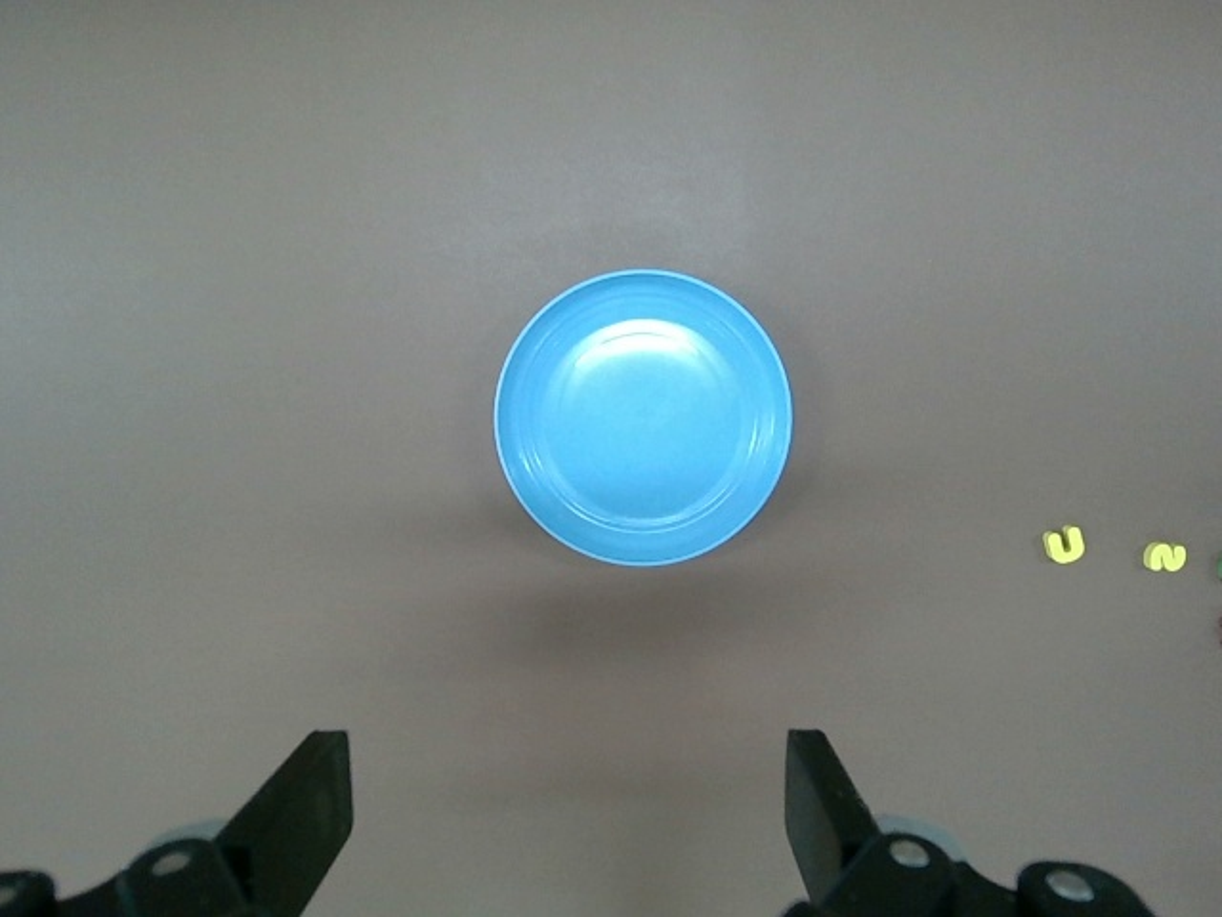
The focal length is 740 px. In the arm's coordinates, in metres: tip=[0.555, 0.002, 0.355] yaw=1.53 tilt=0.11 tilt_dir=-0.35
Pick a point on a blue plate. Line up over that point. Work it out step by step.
Blue plate: at (642, 392)
Spot straight below the gripper: (618, 459)
Gap right in the image ~ 0.017 m
Gap up in the image ~ 0.046 m
Image right, in the arm's axes = (cos(yaw), sin(yaw)) = (cos(1.53), sin(1.53)) = (0.041, 0.999)
Image up, in the arm's axes = (-sin(yaw), cos(yaw)) = (-0.999, 0.041)
Move = gap right * image right + gap up * image up = 0.017 * (0.041, 0.999) + 0.046 * (-0.999, 0.041) = (-0.045, 0.019) m
Goal = tip + move = (0.555, 0.002) + (-0.045, 0.019) = (0.510, 0.021) m
Length of the move = sqrt((-0.045)**2 + 0.019**2) = 0.049 m
Lined up already (within 0.02 m)? 0.049 >= 0.02, so no
